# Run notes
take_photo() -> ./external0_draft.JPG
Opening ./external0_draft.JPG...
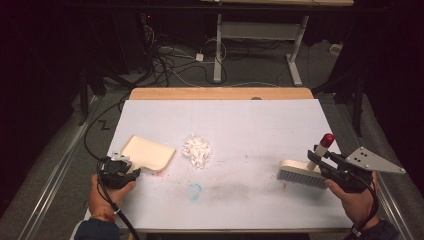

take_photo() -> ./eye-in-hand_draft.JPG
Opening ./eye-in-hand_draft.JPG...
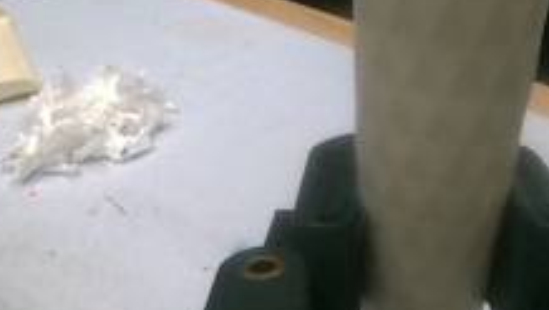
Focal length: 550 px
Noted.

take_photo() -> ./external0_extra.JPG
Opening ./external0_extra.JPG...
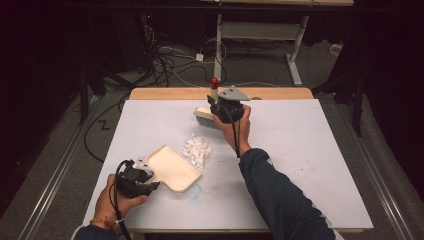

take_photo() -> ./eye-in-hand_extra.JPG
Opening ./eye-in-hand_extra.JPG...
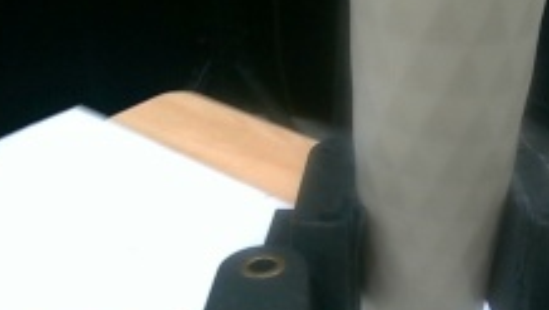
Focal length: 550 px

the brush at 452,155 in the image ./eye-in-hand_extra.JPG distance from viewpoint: 70 millimetres
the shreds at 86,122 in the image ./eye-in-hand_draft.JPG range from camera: 419 millimetres
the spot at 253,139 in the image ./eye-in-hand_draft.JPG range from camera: 412 millimetres
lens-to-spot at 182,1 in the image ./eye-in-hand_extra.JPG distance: 1270 millimetres
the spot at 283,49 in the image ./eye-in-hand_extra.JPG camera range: 1456 millimetres
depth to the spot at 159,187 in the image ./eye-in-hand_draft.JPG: 368 millimetres
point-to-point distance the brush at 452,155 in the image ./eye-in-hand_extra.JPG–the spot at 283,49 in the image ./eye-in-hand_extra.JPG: 1414 millimetres
